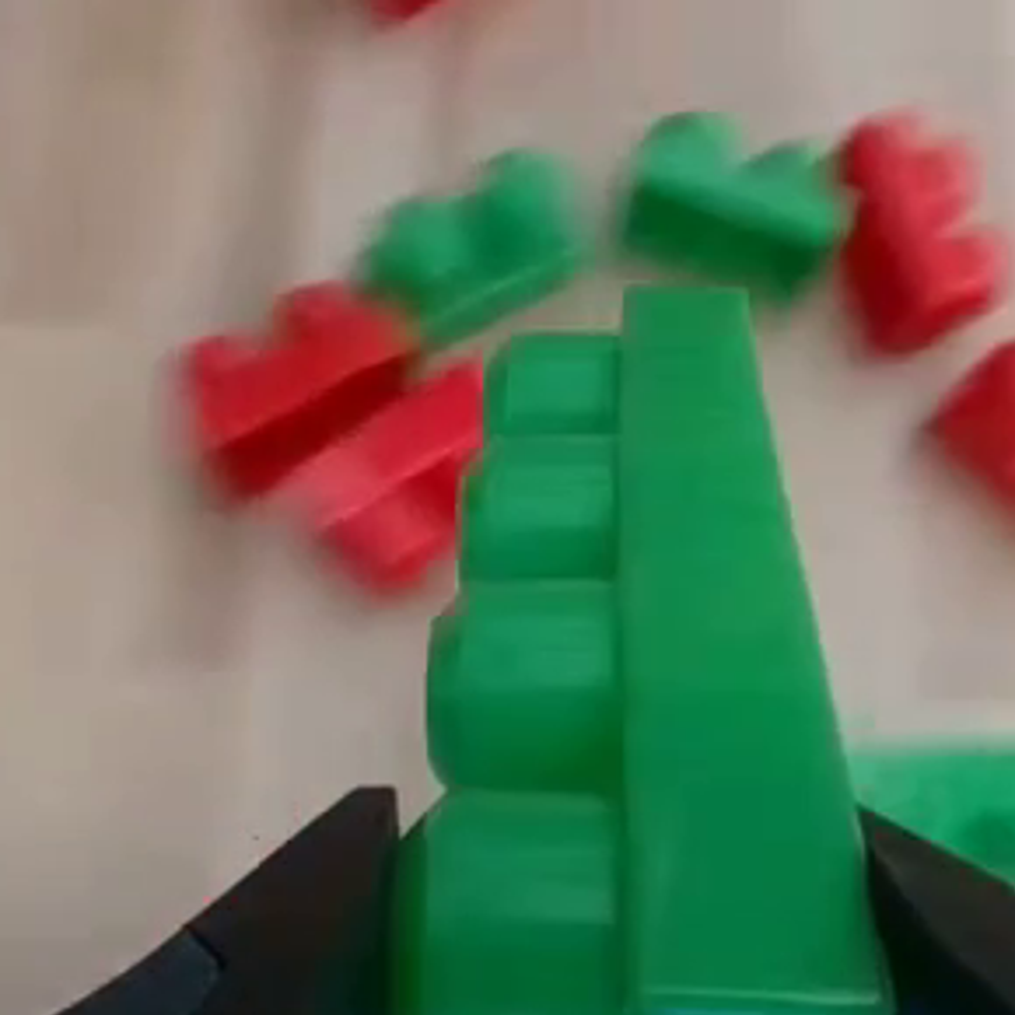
From the camera's view, which of left or right makes the statement 'the green brick near (470,257) lies to the ___ of the green block near (642,967)' true?
left
If the two objects were actually the same size, which would look bigger in the image, the green brick near (470,257) or the green block near (642,967)?
the green block
Assuming identical actual sizes, which would cover fewer pixels: the green brick near (470,257) or the green block near (642,967)?
the green brick
